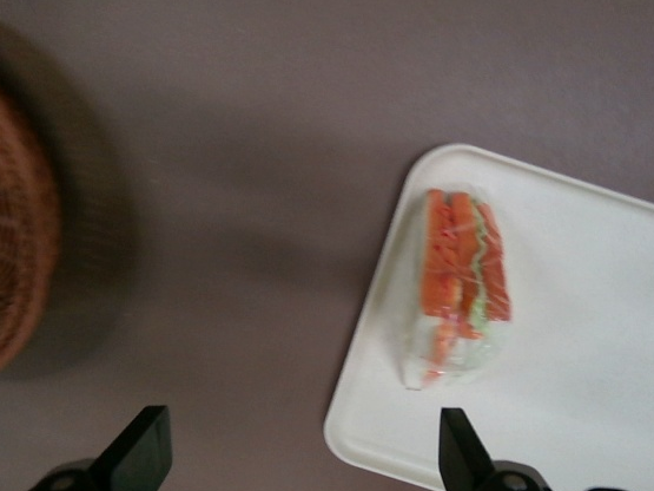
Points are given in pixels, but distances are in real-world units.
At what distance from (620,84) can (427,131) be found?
0.397 ft

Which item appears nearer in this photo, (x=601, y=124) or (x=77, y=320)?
(x=601, y=124)

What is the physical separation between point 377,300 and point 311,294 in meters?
0.050

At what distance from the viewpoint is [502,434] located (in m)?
0.354

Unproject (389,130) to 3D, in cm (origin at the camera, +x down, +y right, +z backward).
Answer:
(-7.7, 4.2, -30.8)

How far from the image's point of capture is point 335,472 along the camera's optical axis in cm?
38.7

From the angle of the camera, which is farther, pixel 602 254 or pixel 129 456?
pixel 602 254

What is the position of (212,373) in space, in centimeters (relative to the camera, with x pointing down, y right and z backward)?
(10.7, -9.5, -37.8)

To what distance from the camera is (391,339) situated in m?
0.344

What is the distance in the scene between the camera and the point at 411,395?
0.355 meters

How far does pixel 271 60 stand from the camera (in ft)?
1.008

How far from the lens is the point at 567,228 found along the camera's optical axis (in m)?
0.307

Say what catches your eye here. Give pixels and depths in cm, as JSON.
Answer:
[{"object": "cream tray", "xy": [600, 379], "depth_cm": 33.1}, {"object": "reddish-brown basket", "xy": [4, 273], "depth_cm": 36.2}, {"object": "sandwich", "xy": [458, 283], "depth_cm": 27.6}]

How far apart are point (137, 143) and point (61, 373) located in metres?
0.217

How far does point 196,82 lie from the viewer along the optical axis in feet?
1.042

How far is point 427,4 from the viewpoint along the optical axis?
0.286 m

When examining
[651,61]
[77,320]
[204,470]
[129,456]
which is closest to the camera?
[129,456]
